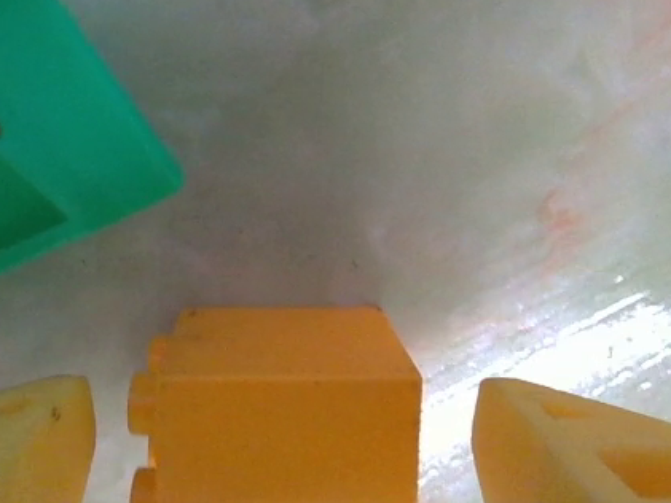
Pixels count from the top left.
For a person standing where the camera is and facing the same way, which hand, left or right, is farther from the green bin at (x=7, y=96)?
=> right
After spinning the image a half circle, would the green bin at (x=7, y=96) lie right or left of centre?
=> right
